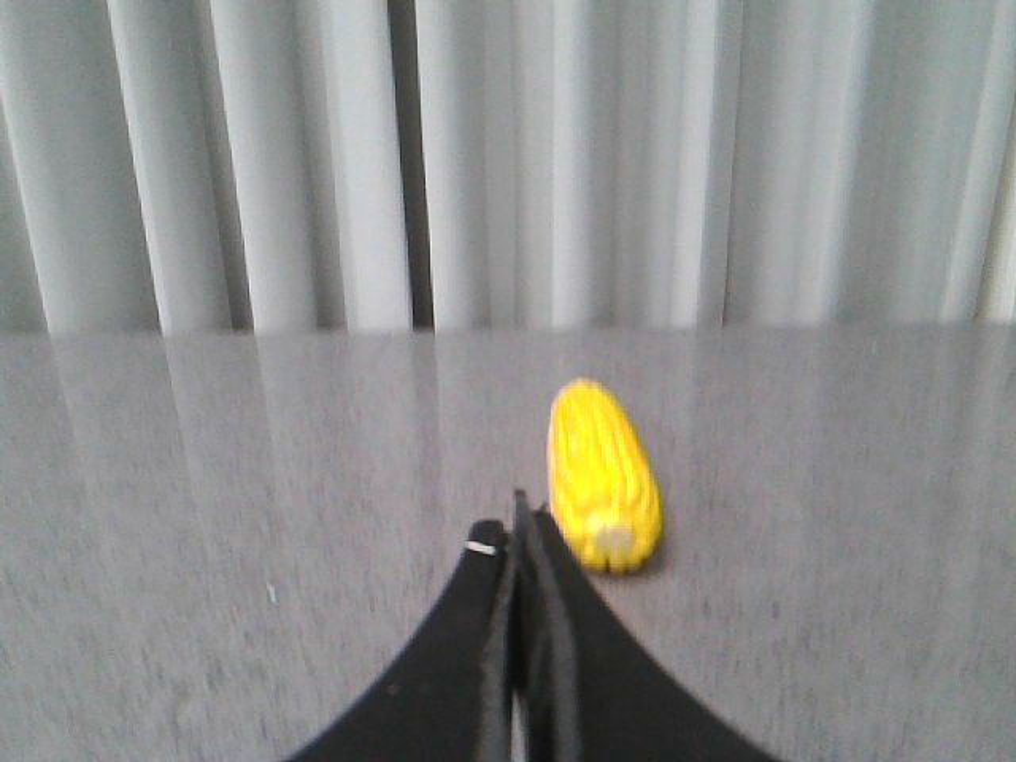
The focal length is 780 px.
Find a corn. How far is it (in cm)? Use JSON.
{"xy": [605, 492], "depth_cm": 35.1}
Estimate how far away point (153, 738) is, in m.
0.278
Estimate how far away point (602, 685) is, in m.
0.072
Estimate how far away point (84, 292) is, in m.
0.745
